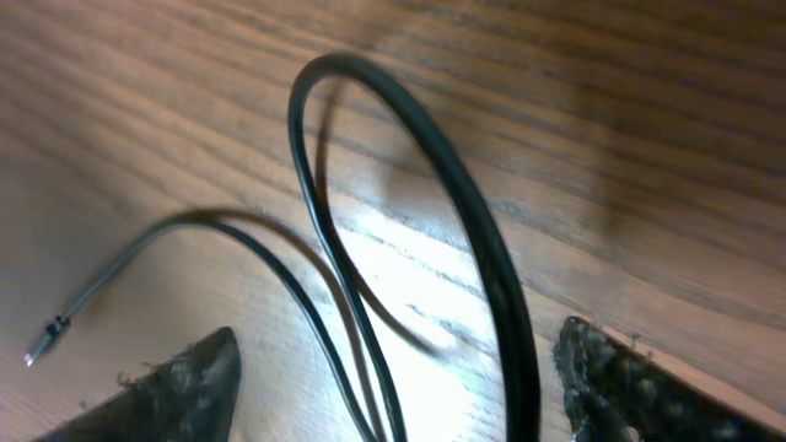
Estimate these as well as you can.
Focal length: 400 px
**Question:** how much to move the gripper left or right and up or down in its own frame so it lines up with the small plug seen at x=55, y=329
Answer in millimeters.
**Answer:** Move the gripper 187 mm to the left and 77 mm down.

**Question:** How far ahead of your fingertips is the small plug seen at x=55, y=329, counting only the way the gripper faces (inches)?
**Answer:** Around 4.0 in forward.

